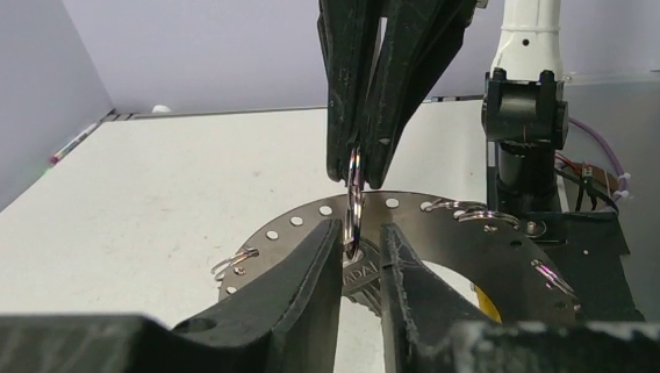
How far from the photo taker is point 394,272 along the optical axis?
10.0cm

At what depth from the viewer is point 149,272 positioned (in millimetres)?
608

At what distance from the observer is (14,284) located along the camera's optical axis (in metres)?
0.644

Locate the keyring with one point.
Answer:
(356, 202)

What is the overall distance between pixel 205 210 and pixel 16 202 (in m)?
0.332

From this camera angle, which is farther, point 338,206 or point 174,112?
point 174,112

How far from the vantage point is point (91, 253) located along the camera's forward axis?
2.166ft

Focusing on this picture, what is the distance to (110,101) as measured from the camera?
106.6 cm

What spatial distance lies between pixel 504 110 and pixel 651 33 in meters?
0.406

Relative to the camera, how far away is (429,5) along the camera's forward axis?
0.141 metres

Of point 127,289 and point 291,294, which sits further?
point 127,289

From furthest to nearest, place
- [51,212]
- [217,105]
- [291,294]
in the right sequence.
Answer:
[217,105] → [51,212] → [291,294]

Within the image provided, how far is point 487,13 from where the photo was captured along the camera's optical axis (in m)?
0.754

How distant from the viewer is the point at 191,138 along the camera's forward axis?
865 millimetres

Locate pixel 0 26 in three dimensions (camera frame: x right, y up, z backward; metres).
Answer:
(-0.520, 0.255, -0.836)

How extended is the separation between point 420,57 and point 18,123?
2.960 feet

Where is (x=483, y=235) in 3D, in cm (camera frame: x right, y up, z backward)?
(5.0, -1.6, -16.1)

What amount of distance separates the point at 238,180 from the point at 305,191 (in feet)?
0.366
